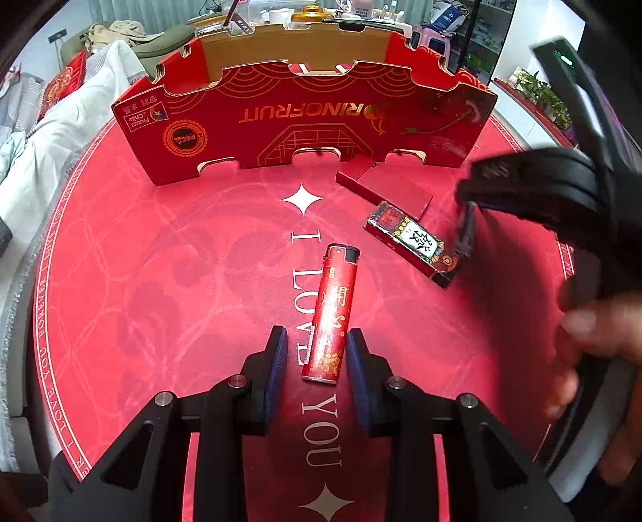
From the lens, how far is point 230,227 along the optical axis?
154 mm

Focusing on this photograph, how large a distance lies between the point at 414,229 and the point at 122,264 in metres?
0.205

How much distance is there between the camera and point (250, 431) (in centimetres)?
6.7

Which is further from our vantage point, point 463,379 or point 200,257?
point 200,257

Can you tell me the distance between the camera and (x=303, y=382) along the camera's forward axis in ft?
0.383

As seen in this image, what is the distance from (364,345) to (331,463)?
6.6 cm

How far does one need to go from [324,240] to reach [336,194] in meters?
0.040

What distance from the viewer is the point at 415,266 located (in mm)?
145

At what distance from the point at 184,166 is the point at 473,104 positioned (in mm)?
231

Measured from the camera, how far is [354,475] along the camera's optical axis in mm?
95

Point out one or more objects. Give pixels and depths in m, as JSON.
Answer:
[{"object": "red lighter", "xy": [331, 317], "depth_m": 0.124}, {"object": "open box", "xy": [305, 117], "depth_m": 0.141}, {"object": "red mat", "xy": [161, 281], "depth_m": 0.137}, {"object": "patterned lighter", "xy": [413, 241], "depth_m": 0.141}, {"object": "flat red case", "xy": [385, 185], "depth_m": 0.162}]

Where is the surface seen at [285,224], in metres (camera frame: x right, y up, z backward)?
(-0.019, 0.032, -0.156)

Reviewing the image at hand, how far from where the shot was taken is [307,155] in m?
0.186

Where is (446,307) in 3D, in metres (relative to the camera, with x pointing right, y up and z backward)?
(0.081, -0.020, -0.135)

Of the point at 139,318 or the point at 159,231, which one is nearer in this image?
the point at 139,318

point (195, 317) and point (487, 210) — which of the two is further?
point (487, 210)

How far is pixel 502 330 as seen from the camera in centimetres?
12.9

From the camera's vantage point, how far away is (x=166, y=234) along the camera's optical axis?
152 mm
